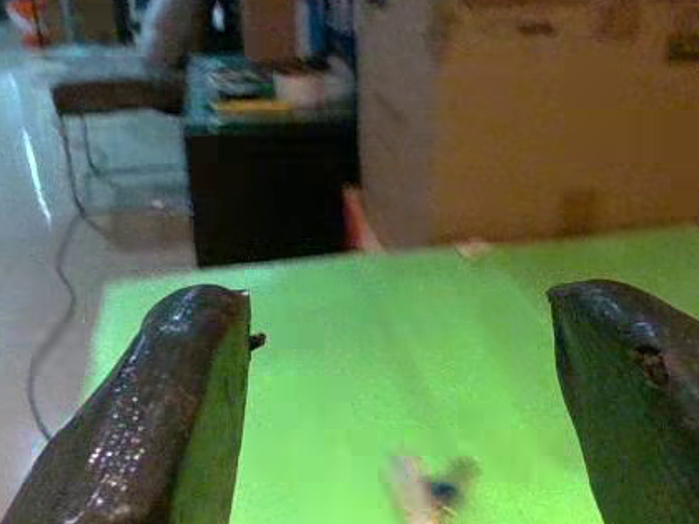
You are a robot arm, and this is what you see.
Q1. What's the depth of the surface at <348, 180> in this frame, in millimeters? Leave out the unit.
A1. 1017

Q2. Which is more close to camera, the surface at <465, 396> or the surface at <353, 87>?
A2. surface at <465, 396>

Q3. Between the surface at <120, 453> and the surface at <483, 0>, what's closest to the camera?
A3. surface at <120, 453>

